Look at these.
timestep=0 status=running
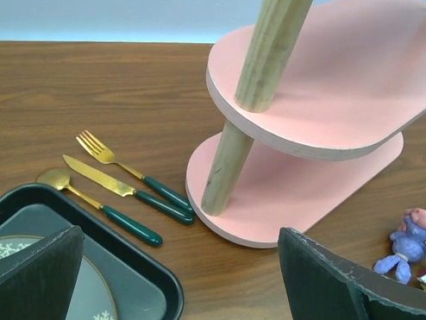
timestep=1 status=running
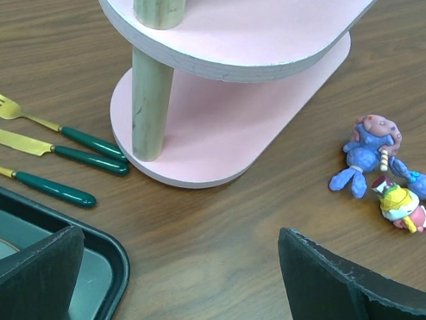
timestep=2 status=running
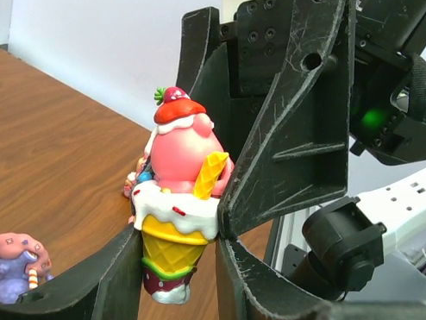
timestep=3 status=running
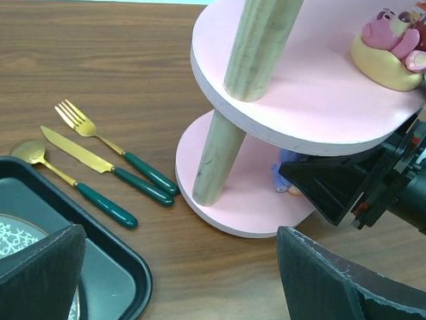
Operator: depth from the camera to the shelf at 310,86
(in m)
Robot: 0.250
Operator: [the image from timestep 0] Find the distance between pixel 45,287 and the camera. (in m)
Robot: 0.104
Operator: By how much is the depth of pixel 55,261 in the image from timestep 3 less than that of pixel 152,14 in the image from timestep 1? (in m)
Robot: 0.080
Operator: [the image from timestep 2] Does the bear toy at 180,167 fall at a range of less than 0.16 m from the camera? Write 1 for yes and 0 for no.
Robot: 1
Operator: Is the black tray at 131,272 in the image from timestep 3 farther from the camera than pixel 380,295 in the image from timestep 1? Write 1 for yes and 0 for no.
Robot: 1
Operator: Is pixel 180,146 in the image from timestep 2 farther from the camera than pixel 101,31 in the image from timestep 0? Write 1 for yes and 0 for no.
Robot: 0
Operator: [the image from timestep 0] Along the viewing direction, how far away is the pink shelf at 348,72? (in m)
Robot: 0.332
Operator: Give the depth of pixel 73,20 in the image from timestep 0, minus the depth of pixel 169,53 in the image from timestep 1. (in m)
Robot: 0.407
